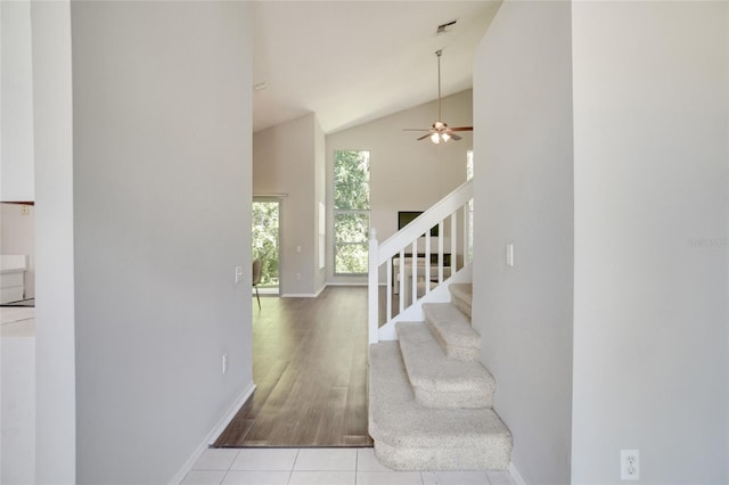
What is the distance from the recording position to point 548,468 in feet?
4.99

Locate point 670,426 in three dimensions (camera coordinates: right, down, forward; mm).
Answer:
(1190, 716, 1369)

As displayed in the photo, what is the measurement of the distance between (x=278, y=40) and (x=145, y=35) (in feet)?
9.97

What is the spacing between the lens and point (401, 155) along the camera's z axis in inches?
345

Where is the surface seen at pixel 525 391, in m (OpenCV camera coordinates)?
(0.80, 0.73, 1.74)

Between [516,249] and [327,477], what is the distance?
1561 mm

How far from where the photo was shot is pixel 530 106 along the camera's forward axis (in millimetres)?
1723

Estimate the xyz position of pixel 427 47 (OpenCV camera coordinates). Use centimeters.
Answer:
(101, -311, 561)

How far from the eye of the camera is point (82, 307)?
1192 mm

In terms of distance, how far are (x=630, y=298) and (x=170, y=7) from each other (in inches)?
94.8

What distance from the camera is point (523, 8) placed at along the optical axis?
5.87 ft

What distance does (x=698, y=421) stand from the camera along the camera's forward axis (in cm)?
137

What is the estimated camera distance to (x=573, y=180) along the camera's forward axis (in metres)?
1.34

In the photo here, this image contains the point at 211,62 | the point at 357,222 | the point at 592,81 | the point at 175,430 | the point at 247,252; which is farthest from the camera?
the point at 357,222

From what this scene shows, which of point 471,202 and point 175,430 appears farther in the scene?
point 471,202

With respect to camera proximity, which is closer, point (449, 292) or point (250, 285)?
point (250, 285)

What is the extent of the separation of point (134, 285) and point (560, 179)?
1.81m

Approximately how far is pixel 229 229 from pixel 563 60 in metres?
2.12

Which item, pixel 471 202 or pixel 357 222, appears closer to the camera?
pixel 471 202

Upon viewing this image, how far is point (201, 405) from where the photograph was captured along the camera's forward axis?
79.4 inches

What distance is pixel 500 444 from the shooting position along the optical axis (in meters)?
1.91

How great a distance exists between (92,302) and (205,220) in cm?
93

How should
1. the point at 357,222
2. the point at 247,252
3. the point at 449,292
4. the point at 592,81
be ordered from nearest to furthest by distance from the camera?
1. the point at 592,81
2. the point at 247,252
3. the point at 449,292
4. the point at 357,222
